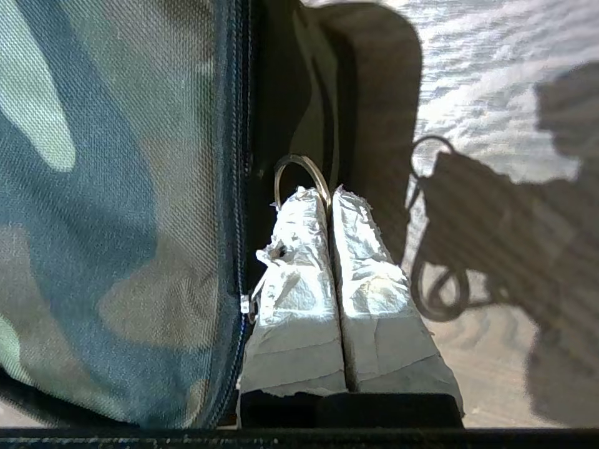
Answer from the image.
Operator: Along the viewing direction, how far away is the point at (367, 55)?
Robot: About 24.6cm
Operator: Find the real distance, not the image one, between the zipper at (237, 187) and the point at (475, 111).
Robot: About 17.2cm
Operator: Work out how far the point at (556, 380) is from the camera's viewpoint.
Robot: About 24.9cm
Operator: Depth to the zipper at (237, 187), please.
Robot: About 12.0cm
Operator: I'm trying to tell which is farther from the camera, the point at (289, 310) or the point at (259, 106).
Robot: The point at (259, 106)
